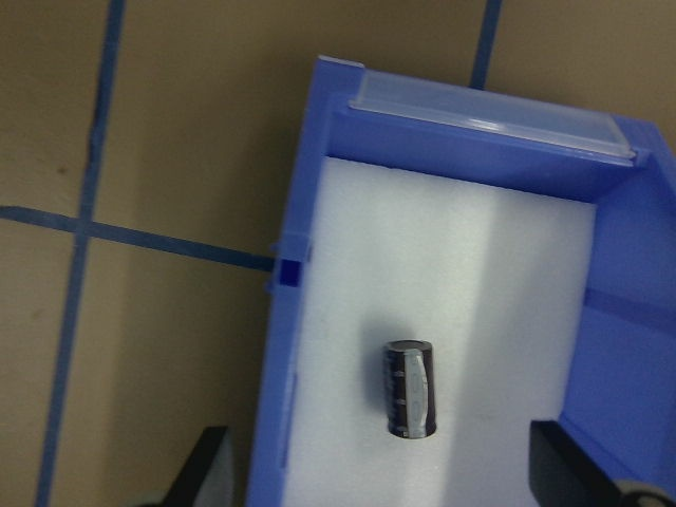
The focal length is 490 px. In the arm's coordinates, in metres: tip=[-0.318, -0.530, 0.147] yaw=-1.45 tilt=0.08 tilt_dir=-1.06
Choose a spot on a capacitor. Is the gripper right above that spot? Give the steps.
Capacitor: at (407, 358)
Spot straight below the gripper: (343, 331)
Gap right in the picture: about 0.033 m
Gap up in the picture: about -0.008 m
Picture right, in the arm's axes = (cos(yaw), sin(yaw)) = (cos(-1.45), sin(-1.45)) = (0.121, -0.993)
Picture up, in the arm's axes = (-sin(yaw), cos(yaw)) = (0.993, 0.121)
Move = gap right * picture right + gap up * picture up = 0.033 * (0.121, -0.993) + (-0.008) * (0.993, 0.121) = (-0.004, -0.034) m
Goal = tip + move = (-0.318, -0.530) + (-0.004, -0.034) = (-0.322, -0.564) m
Distance to move = sqrt((-0.004)^2 + (-0.034)^2) = 0.034 m
Lined up (within 0.02 m)? 0.034 >= 0.02, so no
